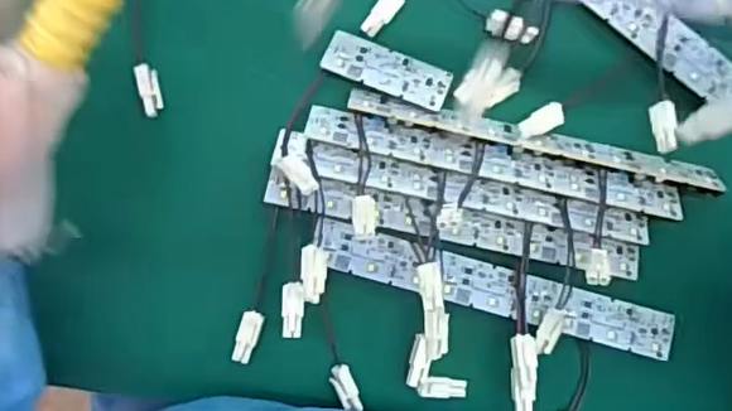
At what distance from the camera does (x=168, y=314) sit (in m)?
0.37

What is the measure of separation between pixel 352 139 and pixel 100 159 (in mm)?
125

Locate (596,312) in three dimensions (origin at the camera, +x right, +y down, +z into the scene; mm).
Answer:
(120, 56, 371)

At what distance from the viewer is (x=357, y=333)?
14.41 inches

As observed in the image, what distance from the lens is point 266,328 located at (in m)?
0.37

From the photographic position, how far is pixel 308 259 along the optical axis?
1.077ft

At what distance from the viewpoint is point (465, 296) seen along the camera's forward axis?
366mm

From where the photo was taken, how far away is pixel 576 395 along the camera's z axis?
0.38m

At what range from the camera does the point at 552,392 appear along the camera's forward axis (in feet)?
1.23

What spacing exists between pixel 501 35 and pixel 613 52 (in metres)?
0.06

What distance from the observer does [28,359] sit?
1.018 ft

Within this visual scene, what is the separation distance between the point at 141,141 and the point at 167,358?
0.11 m

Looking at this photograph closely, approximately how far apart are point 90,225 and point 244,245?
0.263ft

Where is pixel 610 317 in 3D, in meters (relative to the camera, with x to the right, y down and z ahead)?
(0.127, 0.058, 0.371)

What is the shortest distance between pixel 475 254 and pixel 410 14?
0.421 feet

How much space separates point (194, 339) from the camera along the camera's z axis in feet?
1.24

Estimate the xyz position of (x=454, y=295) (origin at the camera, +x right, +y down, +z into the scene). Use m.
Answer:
(0.046, 0.046, 0.366)
